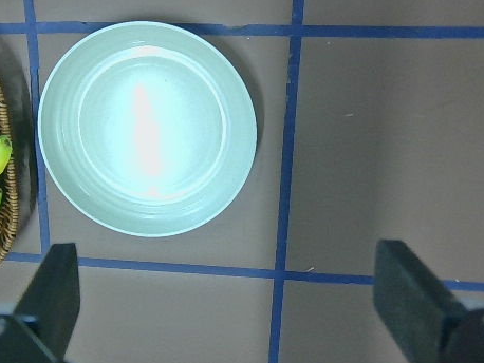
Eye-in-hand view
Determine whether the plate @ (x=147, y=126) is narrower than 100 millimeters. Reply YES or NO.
NO.
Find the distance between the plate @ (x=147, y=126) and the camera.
45.7 centimeters.
